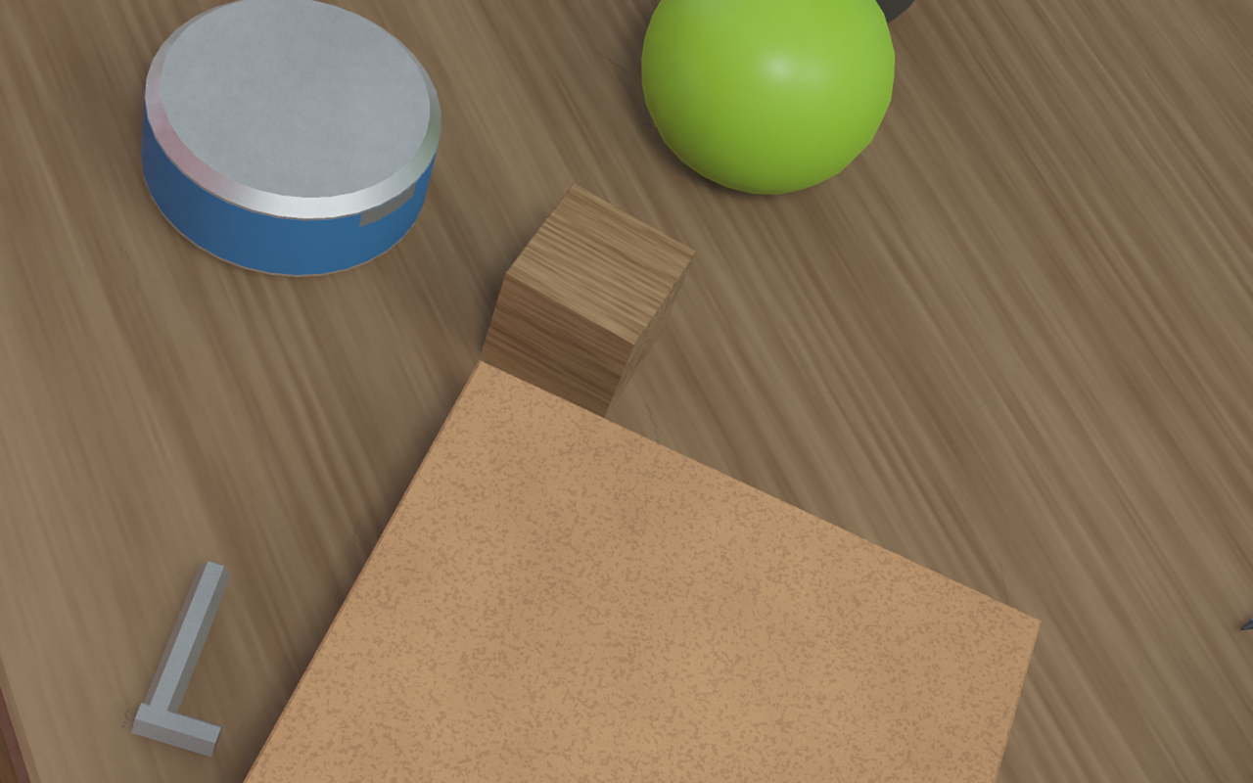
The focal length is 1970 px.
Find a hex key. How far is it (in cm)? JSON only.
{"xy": [181, 667], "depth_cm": 48.9}
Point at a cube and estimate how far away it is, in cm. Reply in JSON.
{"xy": [585, 301], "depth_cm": 54.1}
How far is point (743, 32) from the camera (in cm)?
57.9
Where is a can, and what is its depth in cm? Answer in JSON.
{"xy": [289, 136], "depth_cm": 55.7}
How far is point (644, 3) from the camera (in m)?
0.673
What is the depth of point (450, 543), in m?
0.489
